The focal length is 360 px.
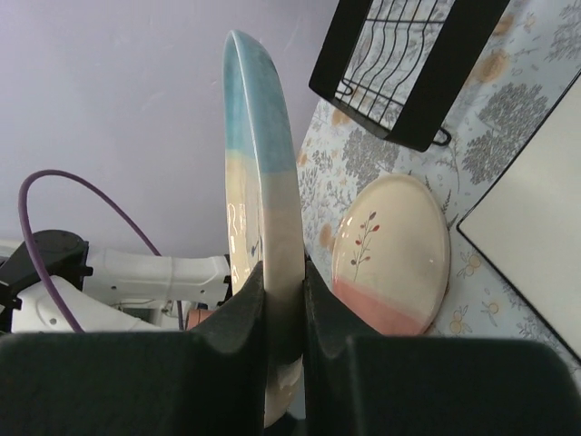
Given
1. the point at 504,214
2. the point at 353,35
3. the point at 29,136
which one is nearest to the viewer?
the point at 504,214

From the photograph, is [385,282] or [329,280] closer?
[385,282]

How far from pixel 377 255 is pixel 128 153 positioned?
0.588 meters

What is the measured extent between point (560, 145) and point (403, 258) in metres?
0.186

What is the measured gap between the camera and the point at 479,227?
257 mm

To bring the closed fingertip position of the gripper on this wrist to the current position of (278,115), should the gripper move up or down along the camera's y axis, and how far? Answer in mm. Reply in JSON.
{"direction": "up", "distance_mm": 55}

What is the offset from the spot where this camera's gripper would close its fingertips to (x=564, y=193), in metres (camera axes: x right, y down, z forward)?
(0.166, -0.037, 0.063)

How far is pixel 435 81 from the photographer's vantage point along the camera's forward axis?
12.47 inches

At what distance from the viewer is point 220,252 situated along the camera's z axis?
3.056ft

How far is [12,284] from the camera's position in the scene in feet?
1.170

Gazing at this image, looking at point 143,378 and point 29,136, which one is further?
point 29,136

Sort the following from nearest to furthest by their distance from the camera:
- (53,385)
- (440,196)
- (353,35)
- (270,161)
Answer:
(53,385) < (270,161) < (440,196) < (353,35)

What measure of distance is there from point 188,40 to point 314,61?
252 millimetres

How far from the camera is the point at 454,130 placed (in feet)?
1.182

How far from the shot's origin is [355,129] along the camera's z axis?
1.835 ft

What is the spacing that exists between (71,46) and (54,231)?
383 millimetres

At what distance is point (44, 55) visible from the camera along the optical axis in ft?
2.076

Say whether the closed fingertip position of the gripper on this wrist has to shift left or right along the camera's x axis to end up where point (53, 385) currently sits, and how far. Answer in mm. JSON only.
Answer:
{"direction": "left", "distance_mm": 20}

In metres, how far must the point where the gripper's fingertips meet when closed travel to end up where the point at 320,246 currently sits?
0.446

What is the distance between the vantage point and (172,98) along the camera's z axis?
2.345 feet

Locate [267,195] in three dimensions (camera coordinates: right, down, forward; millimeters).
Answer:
(-7, -8, 112)

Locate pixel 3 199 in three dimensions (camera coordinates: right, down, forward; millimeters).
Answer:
(-611, -48, 749)

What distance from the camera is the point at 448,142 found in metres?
0.361

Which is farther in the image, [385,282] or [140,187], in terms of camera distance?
[140,187]

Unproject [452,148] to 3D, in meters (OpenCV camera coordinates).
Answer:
(0.163, -0.074, 0.359)

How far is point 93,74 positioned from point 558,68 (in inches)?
28.19

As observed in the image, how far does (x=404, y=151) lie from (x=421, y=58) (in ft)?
0.369
